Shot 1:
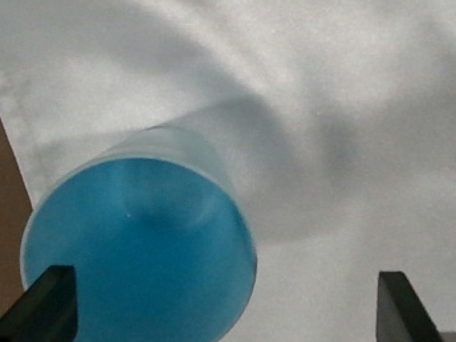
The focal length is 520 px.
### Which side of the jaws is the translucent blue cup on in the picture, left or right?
Left.

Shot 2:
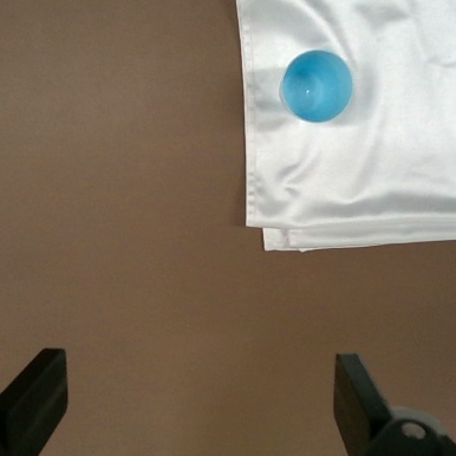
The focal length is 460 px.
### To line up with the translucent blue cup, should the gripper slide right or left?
Right.

